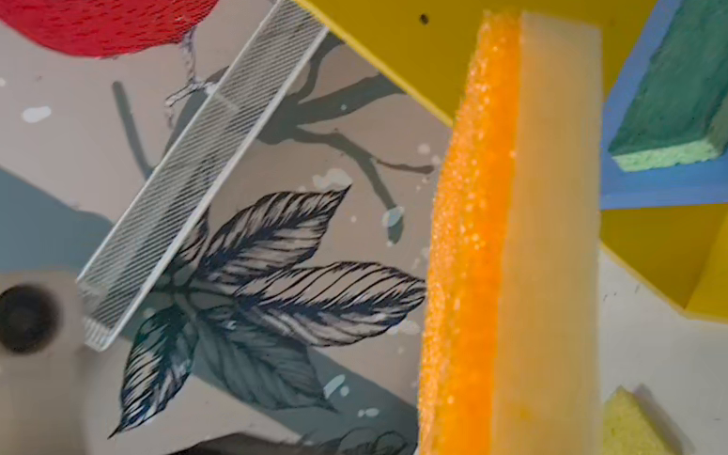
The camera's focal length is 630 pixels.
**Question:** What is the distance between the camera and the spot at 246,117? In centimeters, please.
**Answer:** approx. 67.7 centimeters

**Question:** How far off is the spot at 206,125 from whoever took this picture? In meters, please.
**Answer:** approx. 0.683 meters

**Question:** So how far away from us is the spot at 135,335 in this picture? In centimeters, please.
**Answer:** approx. 70.7 centimeters

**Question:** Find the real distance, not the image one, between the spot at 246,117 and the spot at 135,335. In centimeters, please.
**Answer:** approx. 23.8 centimeters

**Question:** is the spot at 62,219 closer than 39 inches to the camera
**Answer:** yes

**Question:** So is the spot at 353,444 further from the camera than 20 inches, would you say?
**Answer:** yes

